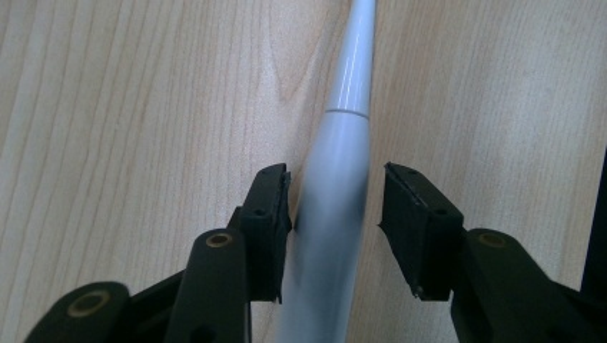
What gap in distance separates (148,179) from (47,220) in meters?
0.04

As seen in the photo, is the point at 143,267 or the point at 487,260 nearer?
the point at 487,260

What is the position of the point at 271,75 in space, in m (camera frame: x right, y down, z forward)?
(-0.013, -0.039, 0.124)

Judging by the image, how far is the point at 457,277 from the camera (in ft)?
0.23

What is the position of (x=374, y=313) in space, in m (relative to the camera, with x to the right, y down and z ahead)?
(0.028, 0.056, 0.121)

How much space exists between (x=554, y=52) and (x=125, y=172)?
6.98 inches

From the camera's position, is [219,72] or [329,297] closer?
[329,297]

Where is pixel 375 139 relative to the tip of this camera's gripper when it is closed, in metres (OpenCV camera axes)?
(0.019, -0.020, 0.009)

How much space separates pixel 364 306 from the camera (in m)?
0.12

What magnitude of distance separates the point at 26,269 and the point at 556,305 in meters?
0.17

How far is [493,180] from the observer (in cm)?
12.1

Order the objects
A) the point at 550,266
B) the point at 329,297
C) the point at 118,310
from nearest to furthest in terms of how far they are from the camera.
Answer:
the point at 118,310
the point at 329,297
the point at 550,266

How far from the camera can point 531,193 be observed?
4.76 inches

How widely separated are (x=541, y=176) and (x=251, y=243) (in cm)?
11.7

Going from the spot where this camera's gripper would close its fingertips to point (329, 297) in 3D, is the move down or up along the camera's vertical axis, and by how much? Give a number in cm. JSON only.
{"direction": "down", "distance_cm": 3.0}

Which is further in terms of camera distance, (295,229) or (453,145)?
(453,145)

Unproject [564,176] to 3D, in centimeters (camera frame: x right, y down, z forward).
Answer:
(10.2, 0.2, 12.1)

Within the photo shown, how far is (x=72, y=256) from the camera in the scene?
0.12 metres

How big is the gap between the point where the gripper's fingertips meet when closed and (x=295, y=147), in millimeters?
23

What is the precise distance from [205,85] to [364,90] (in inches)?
2.57

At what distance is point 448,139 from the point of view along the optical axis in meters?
0.12

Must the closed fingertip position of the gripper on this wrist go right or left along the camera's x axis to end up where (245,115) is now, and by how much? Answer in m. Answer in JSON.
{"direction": "left", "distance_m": 0.033}

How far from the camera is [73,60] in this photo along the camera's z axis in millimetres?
126

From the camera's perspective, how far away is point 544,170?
12.1 cm

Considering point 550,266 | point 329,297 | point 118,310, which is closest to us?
point 118,310

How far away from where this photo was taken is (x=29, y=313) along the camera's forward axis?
0.407 feet

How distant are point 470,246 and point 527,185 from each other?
0.249 feet
